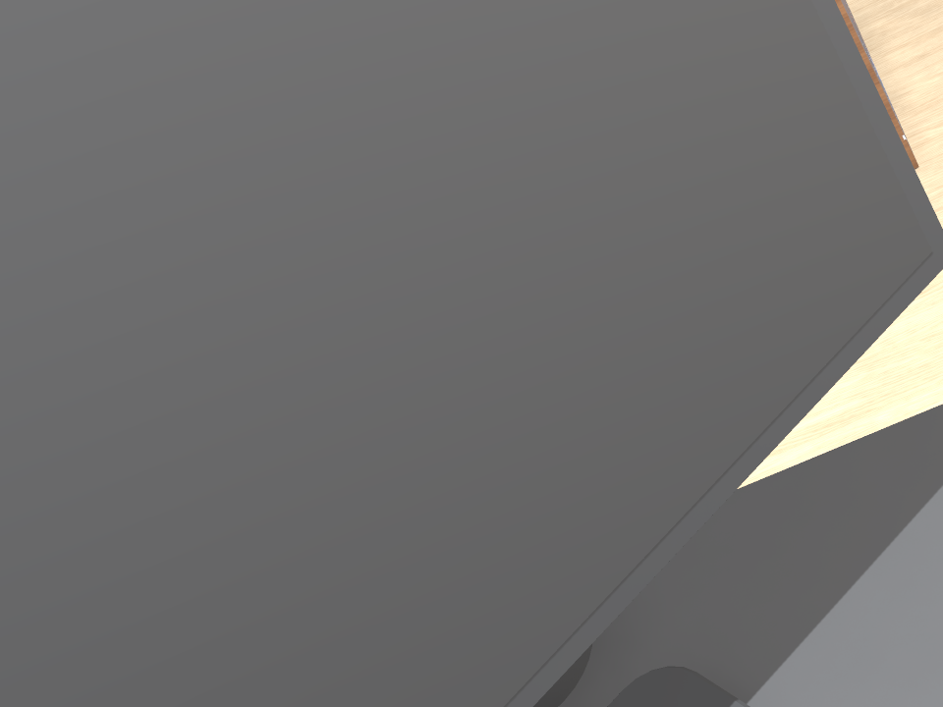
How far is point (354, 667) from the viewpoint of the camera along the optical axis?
1.925 feet

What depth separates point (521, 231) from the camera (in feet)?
1.889

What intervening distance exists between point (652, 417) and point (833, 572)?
195mm

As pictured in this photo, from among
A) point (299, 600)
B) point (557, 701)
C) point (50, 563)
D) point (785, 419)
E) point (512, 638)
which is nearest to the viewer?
point (50, 563)

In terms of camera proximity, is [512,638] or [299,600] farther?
[512,638]

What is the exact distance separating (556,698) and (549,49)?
0.353 meters

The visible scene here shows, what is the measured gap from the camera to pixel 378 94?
533mm

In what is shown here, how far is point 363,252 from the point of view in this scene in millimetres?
546

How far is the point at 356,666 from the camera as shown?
1.927 feet

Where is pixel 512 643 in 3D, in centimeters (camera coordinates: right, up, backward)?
(1.4, -10.3, -62.2)

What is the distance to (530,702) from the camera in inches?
24.99

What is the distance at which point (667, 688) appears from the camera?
2.522 ft

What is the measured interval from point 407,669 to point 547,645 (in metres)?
0.059

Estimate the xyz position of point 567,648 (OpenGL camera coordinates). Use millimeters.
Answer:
(35, -107, -637)

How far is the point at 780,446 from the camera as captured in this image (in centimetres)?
191.6

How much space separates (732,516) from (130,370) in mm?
401

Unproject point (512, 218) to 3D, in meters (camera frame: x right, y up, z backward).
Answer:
(0.013, 0.044, -0.572)

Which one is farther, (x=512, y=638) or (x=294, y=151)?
(x=512, y=638)

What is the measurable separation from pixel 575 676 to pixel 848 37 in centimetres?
33.0

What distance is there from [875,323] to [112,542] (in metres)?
0.312

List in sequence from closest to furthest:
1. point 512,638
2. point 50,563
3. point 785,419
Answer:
point 50,563
point 512,638
point 785,419

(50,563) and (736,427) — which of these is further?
(736,427)

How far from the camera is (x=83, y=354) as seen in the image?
0.504m
